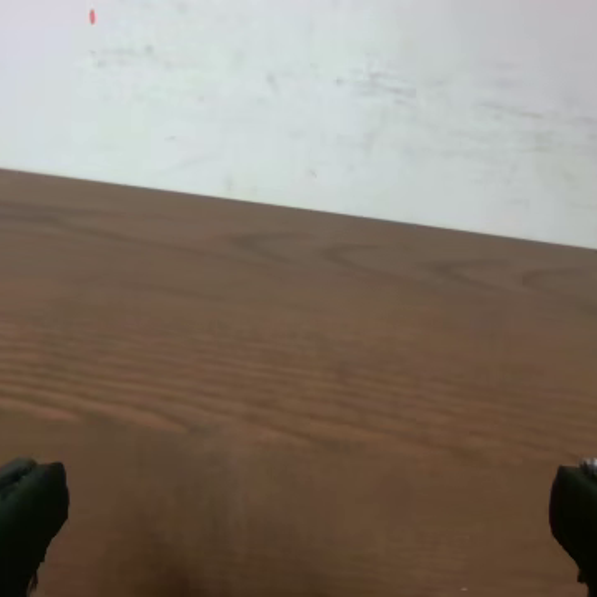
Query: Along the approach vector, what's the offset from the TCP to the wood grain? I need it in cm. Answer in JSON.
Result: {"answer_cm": 22.9}
